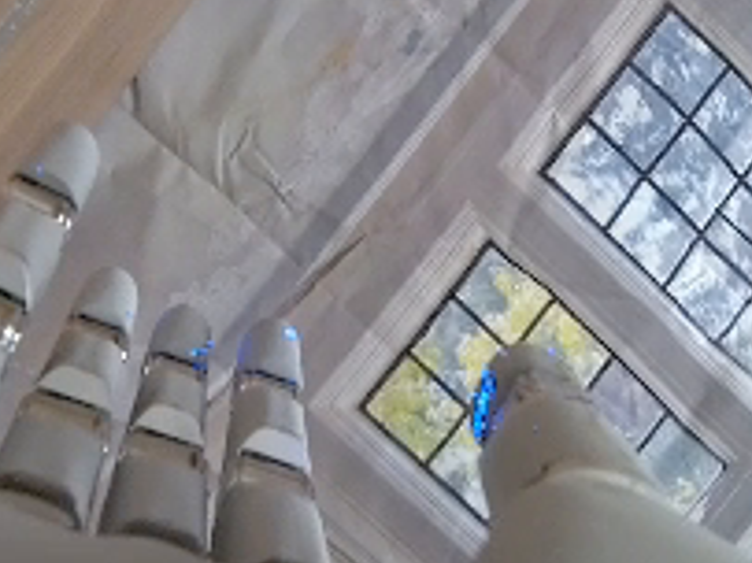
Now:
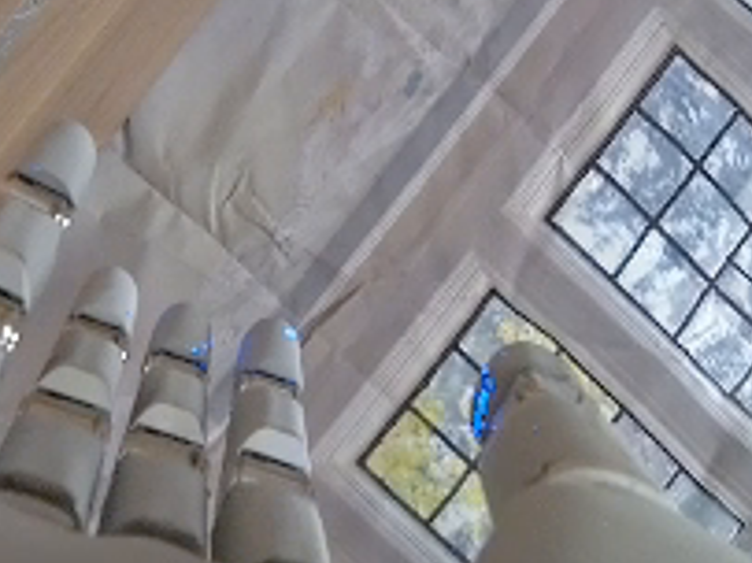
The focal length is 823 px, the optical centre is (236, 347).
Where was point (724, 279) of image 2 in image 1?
[712, 230]
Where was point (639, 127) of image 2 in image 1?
[631, 83]
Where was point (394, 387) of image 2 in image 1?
[394, 335]
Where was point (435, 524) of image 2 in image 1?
[432, 465]
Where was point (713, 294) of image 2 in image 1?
[701, 244]
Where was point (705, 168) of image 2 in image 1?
[695, 122]
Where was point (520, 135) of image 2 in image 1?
[516, 91]
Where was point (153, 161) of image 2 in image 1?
[161, 117]
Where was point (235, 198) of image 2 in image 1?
[240, 153]
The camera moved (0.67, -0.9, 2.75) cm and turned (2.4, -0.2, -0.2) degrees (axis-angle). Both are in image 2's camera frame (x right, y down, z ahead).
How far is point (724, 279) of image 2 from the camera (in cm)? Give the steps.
Match in image 1: (712, 230)
Lens distortion: small, but non-square pixels can throw off triangulation
Depth ≈ 64.1 cm
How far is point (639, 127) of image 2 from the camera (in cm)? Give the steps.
Match in image 1: (631, 83)
Lens distortion: small, but non-square pixels can throw off triangulation
Depth ≈ 63.7 cm
